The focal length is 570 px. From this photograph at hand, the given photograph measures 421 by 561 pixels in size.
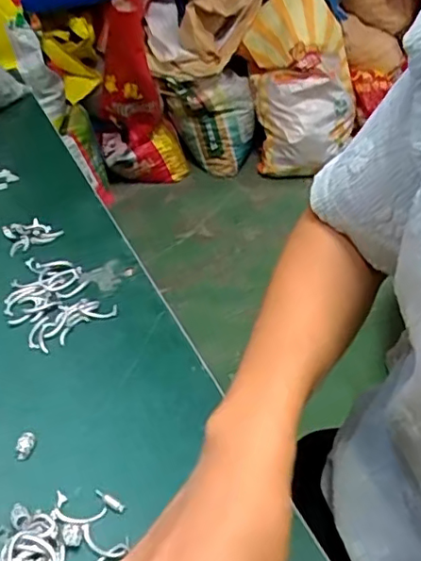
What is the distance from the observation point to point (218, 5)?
1.790 meters

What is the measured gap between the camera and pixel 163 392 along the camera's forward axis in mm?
401

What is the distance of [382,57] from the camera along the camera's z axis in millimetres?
1859

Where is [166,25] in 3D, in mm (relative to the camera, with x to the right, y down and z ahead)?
(-149, -865, 1931)

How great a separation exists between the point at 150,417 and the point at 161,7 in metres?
1.751

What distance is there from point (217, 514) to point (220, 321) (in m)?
1.293

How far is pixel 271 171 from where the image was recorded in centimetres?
190.8

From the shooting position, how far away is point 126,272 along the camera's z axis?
49.1 cm

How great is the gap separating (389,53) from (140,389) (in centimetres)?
179.7

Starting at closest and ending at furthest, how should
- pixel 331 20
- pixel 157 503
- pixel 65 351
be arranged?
1. pixel 157 503
2. pixel 65 351
3. pixel 331 20

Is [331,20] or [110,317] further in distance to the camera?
[331,20]

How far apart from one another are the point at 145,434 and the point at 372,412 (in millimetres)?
183

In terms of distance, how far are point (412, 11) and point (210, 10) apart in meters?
0.620

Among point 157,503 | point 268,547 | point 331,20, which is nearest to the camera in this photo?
point 268,547

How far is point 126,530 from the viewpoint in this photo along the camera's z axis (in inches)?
12.88

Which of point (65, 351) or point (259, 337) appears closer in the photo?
point (259, 337)

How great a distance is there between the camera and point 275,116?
180.7 centimetres

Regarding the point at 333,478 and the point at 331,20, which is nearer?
the point at 333,478

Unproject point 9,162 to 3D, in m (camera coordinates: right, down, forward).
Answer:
(-0.216, -0.127, 0.622)

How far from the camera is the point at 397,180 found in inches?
12.72

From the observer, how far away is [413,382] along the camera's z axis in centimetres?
27.1

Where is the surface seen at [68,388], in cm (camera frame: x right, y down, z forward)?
(-9.9, 7.5, 40.5)

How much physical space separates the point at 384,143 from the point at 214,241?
1389mm
